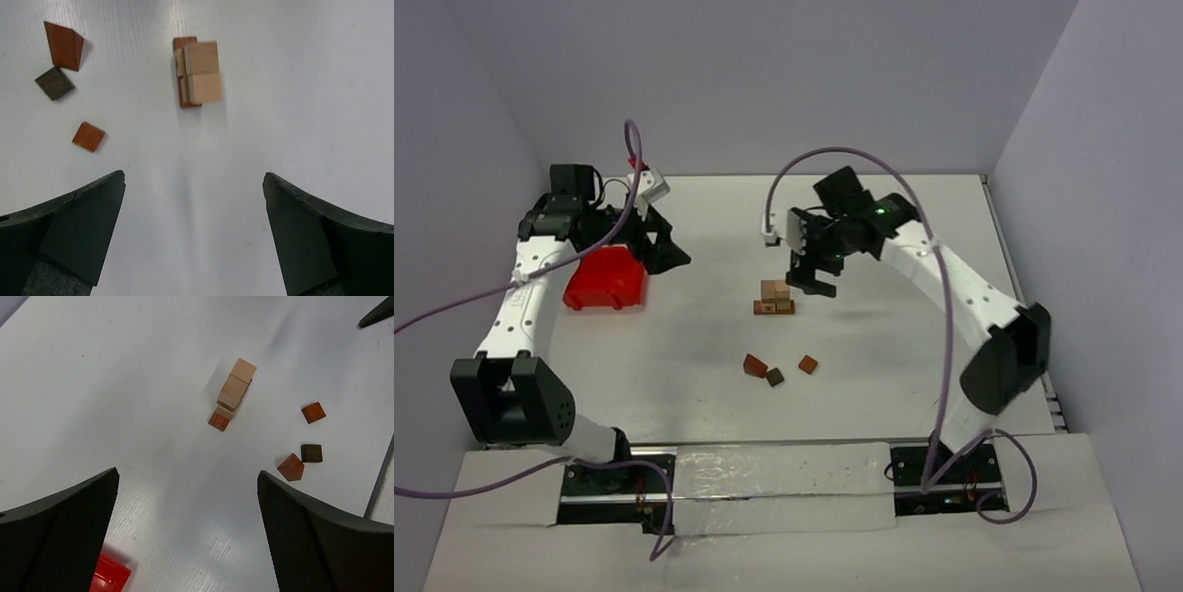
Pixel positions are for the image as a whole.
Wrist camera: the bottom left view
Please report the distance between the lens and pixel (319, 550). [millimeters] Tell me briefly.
Relative to the camera, pixel (319, 550) sits at a depth of 73 millimeters.
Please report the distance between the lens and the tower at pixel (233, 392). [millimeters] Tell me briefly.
Relative to the camera, the tower at pixel (233, 392) sits at a depth of 329 millimeters.
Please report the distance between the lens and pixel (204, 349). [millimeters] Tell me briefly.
Relative to the camera, pixel (204, 349) sits at a depth of 438 millimeters.
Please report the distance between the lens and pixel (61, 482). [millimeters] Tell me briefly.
Relative to the camera, pixel (61, 482) sits at a depth of 367 millimeters.
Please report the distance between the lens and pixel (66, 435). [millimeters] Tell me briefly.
Relative to the camera, pixel (66, 435) sits at a depth of 383 millimeters.
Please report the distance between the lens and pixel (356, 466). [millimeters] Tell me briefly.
Relative to the camera, pixel (356, 466) sits at a depth of 419 millimeters.
